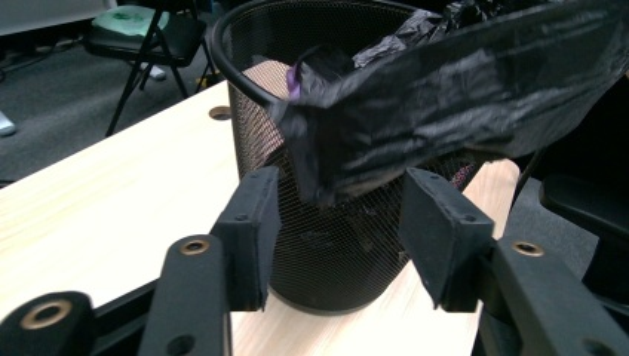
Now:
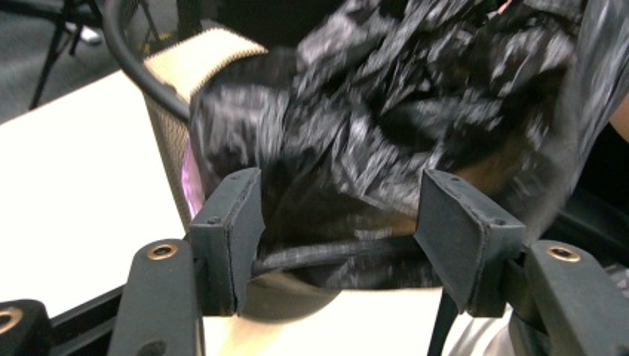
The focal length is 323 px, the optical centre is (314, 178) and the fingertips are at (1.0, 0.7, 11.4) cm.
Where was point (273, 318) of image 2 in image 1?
[321, 308]
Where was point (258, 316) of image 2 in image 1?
[307, 306]
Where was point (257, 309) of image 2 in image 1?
[305, 297]
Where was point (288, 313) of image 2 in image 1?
[335, 305]
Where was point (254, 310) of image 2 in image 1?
[302, 299]
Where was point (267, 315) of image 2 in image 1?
[315, 304]
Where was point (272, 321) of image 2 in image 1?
[319, 312]
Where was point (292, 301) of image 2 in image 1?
[339, 295]
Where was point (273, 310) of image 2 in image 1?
[320, 300]
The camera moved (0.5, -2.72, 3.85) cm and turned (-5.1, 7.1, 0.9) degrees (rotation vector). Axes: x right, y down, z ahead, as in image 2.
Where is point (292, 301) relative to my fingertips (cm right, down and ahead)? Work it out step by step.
Match in image 1: (339, 295)
Lens distortion: small
Without the rotation = (339, 295) rotated by (5.1, -7.1, -0.9) degrees = (300, 263)
Disparity in y = 263 - 301 = -38 px
Pixels from centre = 263 - 178 = 85 px
Depth = (focal length · move down - pixels from centre · move ahead) / disparity = (323 · (-2.72) - 85 · 3.85) / (-38) = (-878.56 - 327.25) / (-38) = -1205.81 / (-38) = 31.7 cm
Right of the camera = (x - centre x) · depth / focal length = (292 - 314) · 31.7 / 323 = -2.2 cm
Down from the camera = (y - centre y) · depth / focal length = (301 - 178) · 31.7 / 323 = 12.1 cm
Offset = (right, down, depth) - fingertips = (-2.2, 12.1, 31.7) - (1.0, 0.7, 11.4) = (-3.2, 11.4, 20.3) cm
Between the fingers? no
